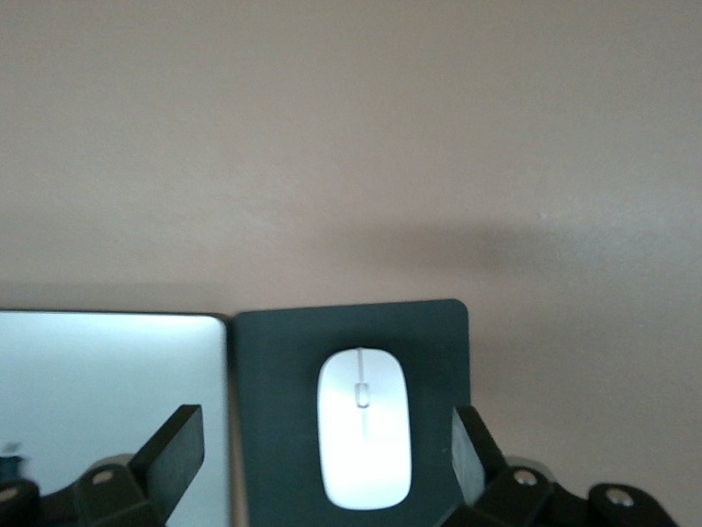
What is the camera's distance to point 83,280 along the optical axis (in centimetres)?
28.6

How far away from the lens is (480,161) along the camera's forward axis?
0.919 ft

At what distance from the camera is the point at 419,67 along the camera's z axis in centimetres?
27.6

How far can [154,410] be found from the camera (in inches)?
11.08

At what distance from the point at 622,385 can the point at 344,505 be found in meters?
0.208

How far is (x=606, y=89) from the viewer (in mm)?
276

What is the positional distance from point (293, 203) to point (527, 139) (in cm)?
16.0

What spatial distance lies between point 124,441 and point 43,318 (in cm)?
9.8

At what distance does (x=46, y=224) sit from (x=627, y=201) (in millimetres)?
390

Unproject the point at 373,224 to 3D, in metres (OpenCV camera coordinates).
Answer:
(0.013, -0.029, 0.283)

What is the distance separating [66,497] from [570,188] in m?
0.299

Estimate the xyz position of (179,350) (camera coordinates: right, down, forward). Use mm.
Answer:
(-115, 54, 278)

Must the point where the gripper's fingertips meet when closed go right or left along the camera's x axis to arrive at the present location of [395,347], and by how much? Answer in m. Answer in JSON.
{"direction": "right", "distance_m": 0.038}

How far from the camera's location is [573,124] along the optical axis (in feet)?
0.912

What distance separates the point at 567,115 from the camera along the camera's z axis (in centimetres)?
27.8

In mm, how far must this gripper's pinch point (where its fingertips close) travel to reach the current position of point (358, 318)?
127

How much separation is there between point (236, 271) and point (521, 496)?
0.227 m

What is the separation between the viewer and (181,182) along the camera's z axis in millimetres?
281

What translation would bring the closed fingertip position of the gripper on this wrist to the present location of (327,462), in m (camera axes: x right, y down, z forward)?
(-0.008, 0.069, 0.121)

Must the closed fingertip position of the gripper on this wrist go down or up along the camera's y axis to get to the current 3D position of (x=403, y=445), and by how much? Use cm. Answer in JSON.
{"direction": "down", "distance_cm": 5.6}

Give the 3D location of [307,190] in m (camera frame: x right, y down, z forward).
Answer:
(-0.031, -0.051, 0.281)

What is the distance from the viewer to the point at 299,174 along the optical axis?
11.05 inches
